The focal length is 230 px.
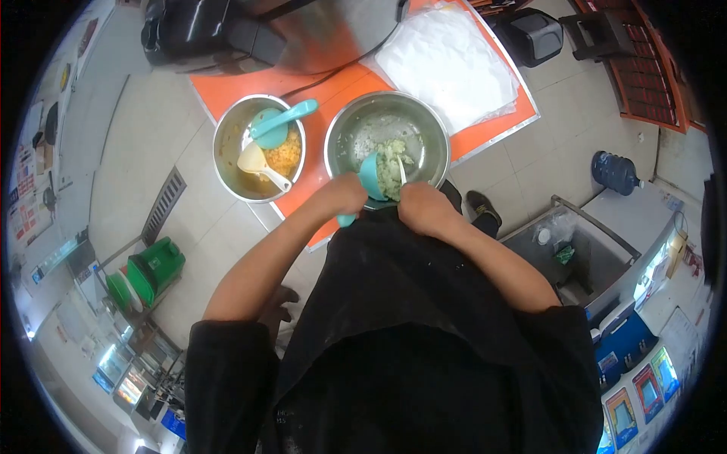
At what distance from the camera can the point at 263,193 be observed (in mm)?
505

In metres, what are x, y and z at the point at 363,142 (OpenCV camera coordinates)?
(-0.001, -0.195, 0.472)

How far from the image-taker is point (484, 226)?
119.1cm

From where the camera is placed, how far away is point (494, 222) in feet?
3.95

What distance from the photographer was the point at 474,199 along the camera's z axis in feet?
4.05

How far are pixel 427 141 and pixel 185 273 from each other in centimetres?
235.0

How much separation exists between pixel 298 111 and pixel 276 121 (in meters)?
0.06

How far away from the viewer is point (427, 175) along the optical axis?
18.01 inches

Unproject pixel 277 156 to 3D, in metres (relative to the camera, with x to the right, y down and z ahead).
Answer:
(-0.197, -0.174, 0.485)

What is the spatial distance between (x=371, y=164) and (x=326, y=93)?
19.9 centimetres

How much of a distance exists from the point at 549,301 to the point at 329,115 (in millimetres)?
529

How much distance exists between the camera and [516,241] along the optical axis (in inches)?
50.57

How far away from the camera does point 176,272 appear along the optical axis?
1.71m

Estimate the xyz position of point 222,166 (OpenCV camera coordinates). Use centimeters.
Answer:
(-34.0, -16.1, 47.0)

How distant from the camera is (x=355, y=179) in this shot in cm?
35.4

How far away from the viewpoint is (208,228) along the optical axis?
1.51 meters
